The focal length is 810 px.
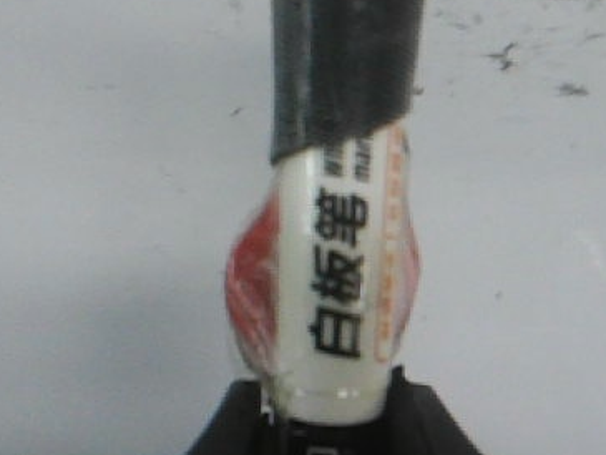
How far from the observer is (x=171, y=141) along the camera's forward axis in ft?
0.756

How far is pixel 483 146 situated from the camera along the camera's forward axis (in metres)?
0.215

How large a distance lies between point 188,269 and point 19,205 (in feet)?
0.177

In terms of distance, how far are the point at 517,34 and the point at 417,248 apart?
6.7cm

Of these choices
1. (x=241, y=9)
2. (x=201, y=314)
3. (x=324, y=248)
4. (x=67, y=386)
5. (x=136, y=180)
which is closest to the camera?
(x=324, y=248)

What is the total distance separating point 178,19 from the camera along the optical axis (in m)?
0.211

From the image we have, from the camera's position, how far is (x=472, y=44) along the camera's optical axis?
0.660 feet

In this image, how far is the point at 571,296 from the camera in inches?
9.32

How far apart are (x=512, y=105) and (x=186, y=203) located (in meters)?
0.097

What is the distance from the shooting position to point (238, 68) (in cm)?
21.5

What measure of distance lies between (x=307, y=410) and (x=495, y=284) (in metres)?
0.145

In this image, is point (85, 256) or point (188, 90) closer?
point (188, 90)

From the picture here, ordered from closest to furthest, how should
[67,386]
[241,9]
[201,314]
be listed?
[241,9] → [201,314] → [67,386]

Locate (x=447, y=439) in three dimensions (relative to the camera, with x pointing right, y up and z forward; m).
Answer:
(0.018, -0.026, 0.100)

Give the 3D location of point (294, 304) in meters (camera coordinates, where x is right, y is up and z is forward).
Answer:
(-0.001, -0.010, 0.104)

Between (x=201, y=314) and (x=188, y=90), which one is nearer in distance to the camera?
(x=188, y=90)

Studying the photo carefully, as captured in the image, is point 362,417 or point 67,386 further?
point 67,386

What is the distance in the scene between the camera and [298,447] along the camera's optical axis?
106 mm

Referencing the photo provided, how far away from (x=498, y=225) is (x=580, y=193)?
0.077 ft

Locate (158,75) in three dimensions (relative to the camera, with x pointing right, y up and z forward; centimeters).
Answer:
(-3.8, 4.0, 22.0)

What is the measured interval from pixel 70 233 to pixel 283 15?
0.174 meters

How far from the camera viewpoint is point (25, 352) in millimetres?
290

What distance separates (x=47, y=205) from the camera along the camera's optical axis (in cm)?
25.0
